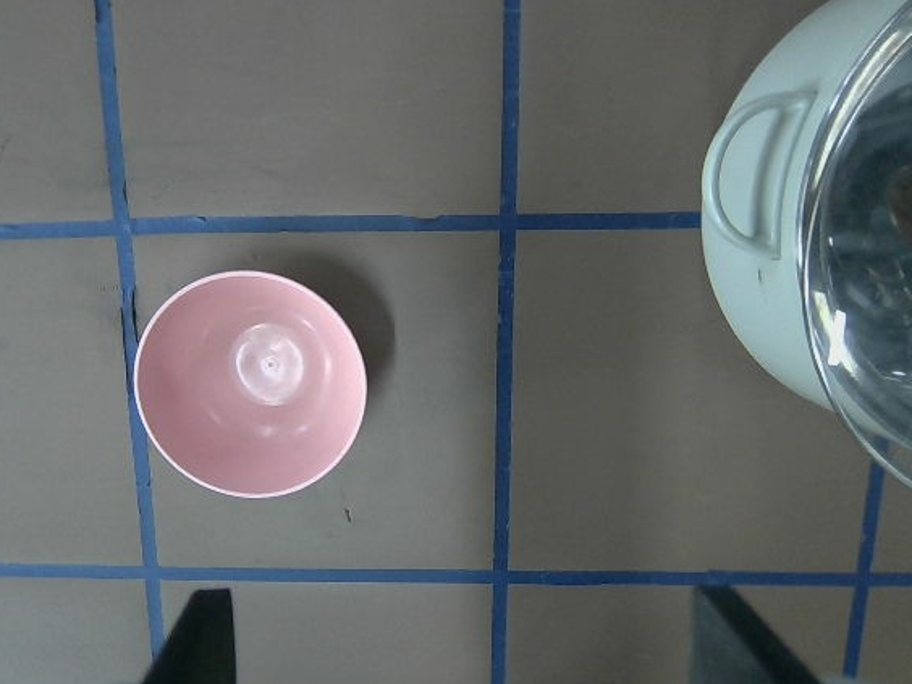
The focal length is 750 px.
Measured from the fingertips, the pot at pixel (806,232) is 25.9cm away.
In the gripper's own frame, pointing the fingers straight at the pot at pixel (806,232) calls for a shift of 16.7cm to the right and 8.5cm up.
